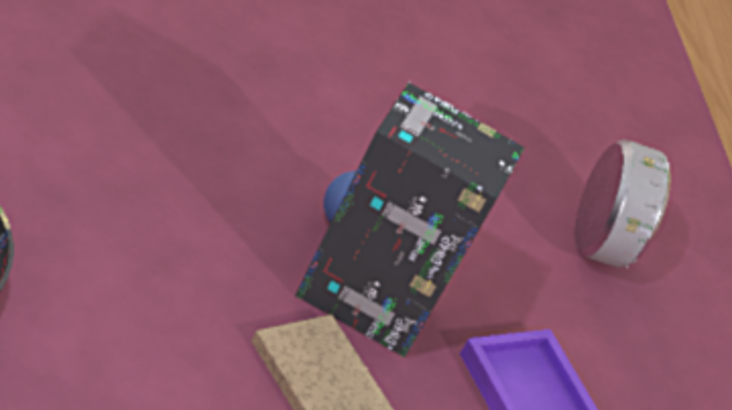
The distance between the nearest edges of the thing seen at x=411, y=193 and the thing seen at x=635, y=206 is 12.4 cm.
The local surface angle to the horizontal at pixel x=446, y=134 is 0 deg.
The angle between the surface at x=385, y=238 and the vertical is 0 deg.
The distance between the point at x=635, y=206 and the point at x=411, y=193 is 21.6 cm.
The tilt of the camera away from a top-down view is 50 deg.
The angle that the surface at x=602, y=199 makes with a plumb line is 0 deg.
